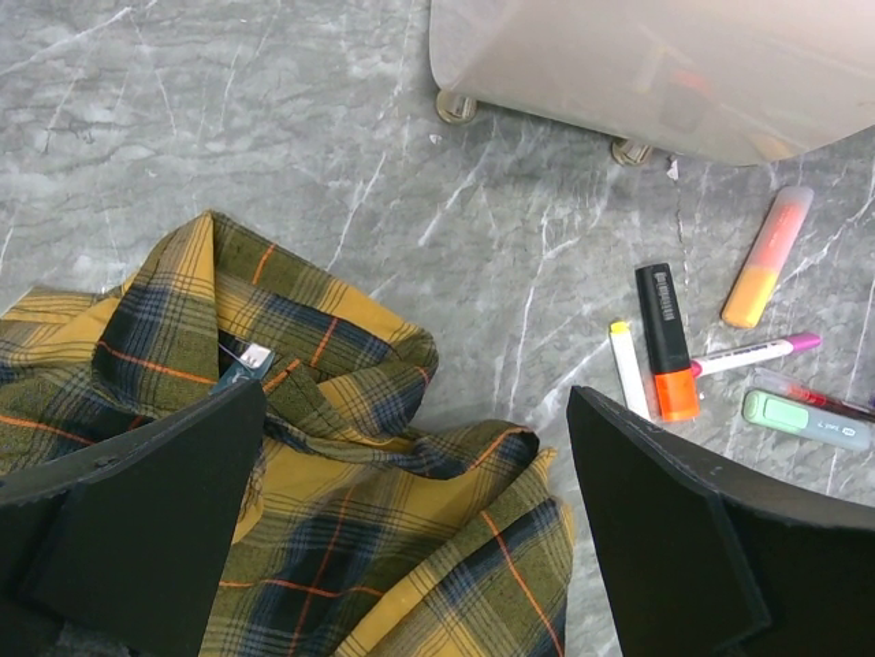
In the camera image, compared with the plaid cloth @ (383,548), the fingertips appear higher.
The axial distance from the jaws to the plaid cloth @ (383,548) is 1 cm.
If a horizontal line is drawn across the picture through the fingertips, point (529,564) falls below it.
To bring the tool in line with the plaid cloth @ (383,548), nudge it left.
